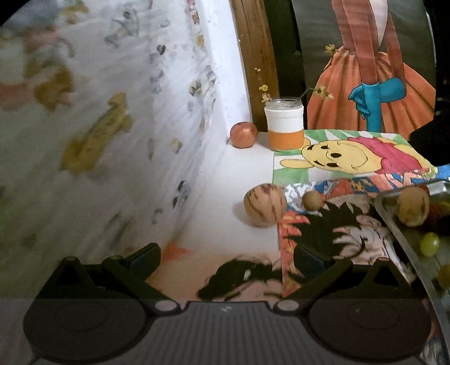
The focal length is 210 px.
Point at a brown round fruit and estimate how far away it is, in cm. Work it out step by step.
Location: (244, 132)
Edges: (243, 121), (243, 148)
Span in pixels = 148 - 121 = 27 px
Real span ≈ 5.9 cm
Distance = focal length · real span / span in pixels = 210 · 5.9 / 27 = 45.9 cm
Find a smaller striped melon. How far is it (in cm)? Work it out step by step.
Location: (264, 202)
Edges: (259, 184), (271, 225)
Span in pixels = √((271 - 259)² + (225 - 184)²) = 43 px
Real span ≈ 4.8 cm
Distance = focal length · real span / span in pixels = 210 · 4.8 / 43 = 23.4 cm
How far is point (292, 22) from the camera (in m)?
0.468
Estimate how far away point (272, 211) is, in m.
0.222
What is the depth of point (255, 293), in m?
0.172
